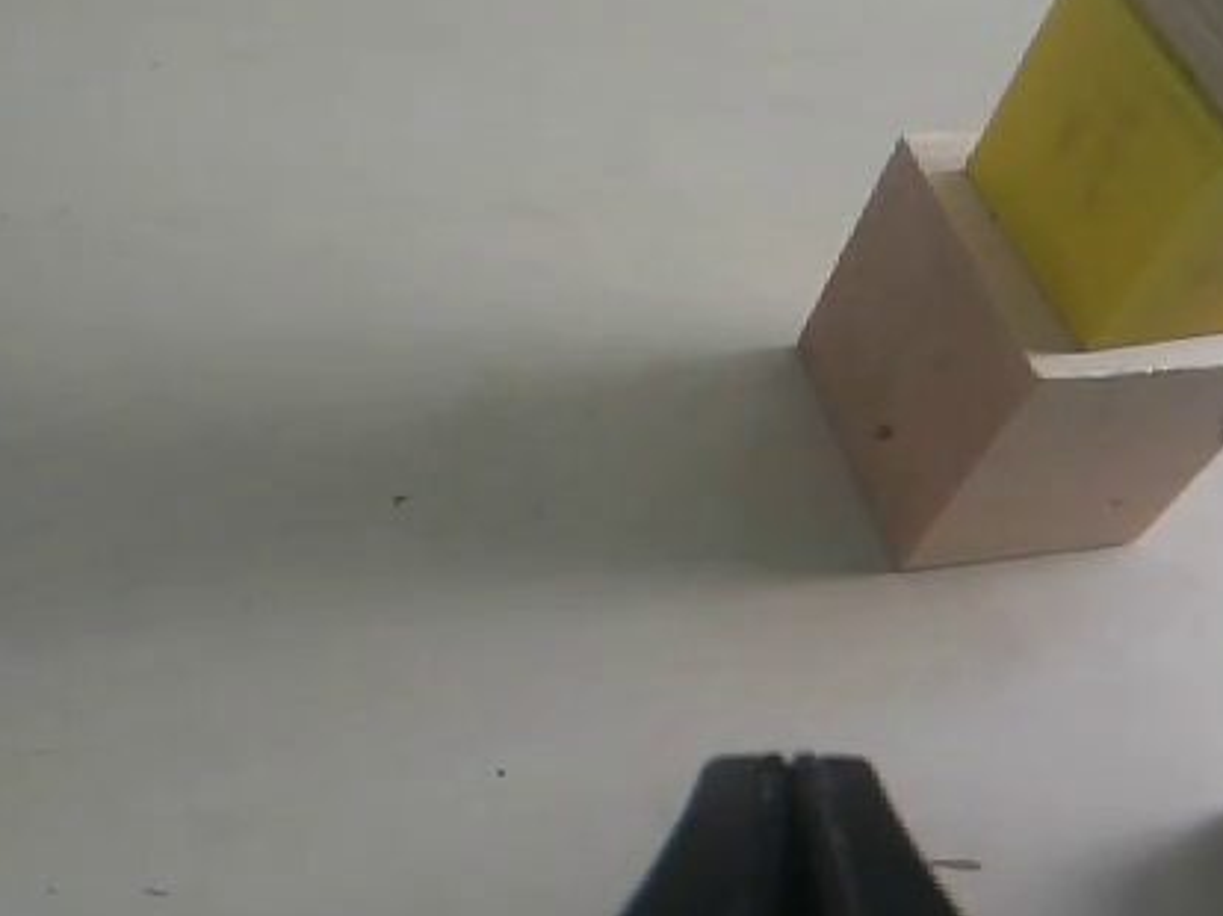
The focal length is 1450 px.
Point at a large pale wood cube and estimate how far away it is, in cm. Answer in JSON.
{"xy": [999, 441], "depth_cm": 33.2}
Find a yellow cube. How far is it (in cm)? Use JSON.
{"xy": [1162, 231], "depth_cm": 29.9}
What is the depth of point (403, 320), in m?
0.366
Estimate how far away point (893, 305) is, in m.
0.362
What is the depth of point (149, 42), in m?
0.394
